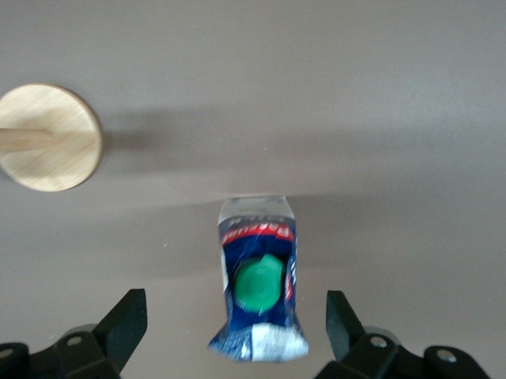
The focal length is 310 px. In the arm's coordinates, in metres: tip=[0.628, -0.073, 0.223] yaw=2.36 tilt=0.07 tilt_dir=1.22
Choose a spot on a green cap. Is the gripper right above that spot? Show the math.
Green cap: pixel (257, 280)
Spot straight below the gripper: (237, 283)
Offset right in the picture ≈ 0.012 m
Offset up in the picture ≈ 0.002 m
Picture right, in the arm's axes = (cos(yaw), sin(yaw)) = (cos(2.36), sin(2.36)) = (-0.710, 0.704)
Picture up, in the arm's axes = (-sin(yaw), cos(yaw)) = (-0.704, -0.710)
Move = offset right × picture right + offset up × picture up = 0.012 × (-0.710, 0.704) + 0.002 × (-0.704, -0.710) = (-0.010, 0.007) m
Target = tip + move = (0.628, -0.073) + (-0.010, 0.007) = (0.618, -0.066) m
Length of the move = √((-0.010)² + 0.007²) = 0.012 m
Lined up (within 0.02 m)? 0.012 < 0.02, so yes
